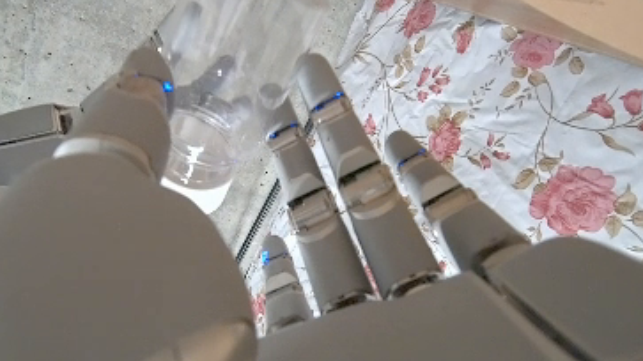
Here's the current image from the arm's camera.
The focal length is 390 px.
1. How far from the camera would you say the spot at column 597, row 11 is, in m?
0.189 m
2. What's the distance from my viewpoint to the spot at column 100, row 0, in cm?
62.8 cm
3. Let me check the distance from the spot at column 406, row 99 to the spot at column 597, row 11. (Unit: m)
0.528 m
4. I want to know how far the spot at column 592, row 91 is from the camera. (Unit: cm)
51.9 cm
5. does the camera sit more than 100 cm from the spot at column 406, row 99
no
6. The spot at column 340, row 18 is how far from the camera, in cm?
86.0 cm
